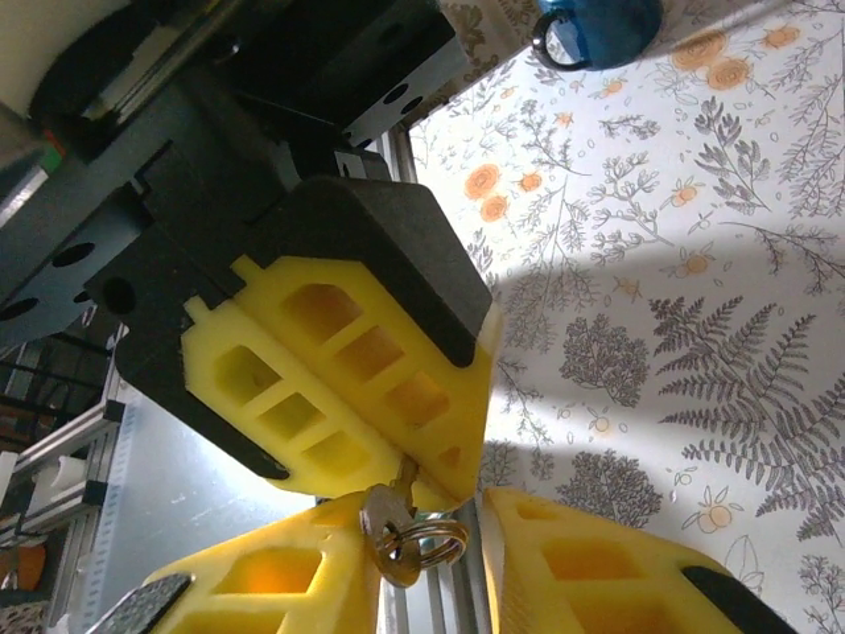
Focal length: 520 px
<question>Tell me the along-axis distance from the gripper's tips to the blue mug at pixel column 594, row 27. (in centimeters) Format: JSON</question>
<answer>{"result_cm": 40.3}</answer>
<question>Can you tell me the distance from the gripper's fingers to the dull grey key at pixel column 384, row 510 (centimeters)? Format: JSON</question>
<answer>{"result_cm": 1.3}</answer>
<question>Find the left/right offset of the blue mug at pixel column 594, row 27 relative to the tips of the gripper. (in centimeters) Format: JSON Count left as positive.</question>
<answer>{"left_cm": -13.8}</answer>
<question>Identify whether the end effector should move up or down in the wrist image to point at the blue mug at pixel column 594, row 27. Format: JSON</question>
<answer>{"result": "up"}</answer>
